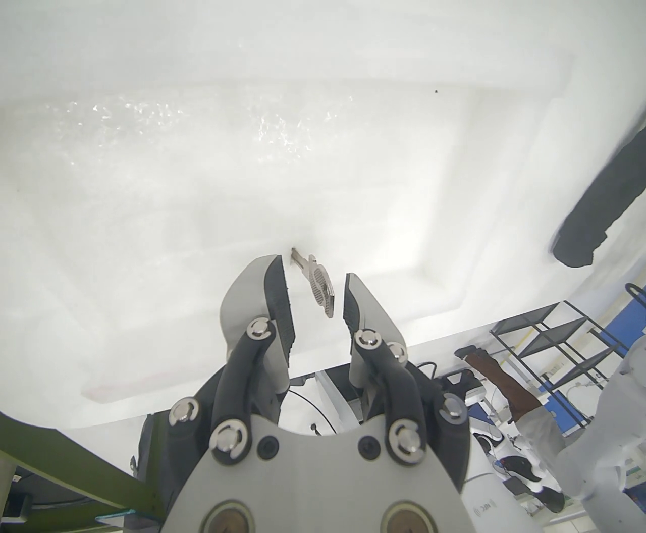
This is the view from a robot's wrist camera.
What's the z-distance of the surface at x=310, y=185 from the camera in cm?
13.0
Looking at this photo, what's the depth of the surface at x=225, y=511 in cm?
4.8
Let me know whether the surface at x=88, y=374 is farther from the camera than 8 cm. (yes/no)
yes
what is distance of the surface at x=183, y=93 to the camera
Measure in cm.
9.4
